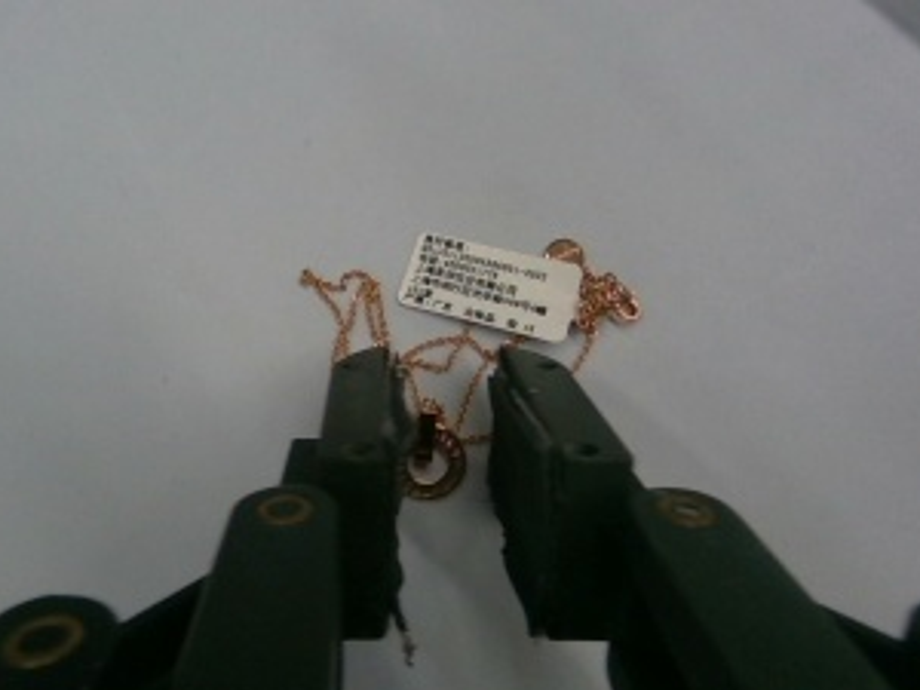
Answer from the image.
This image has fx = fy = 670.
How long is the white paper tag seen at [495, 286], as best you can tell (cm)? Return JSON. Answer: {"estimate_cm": 3.1}
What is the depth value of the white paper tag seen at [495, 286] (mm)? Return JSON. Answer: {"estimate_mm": 120}
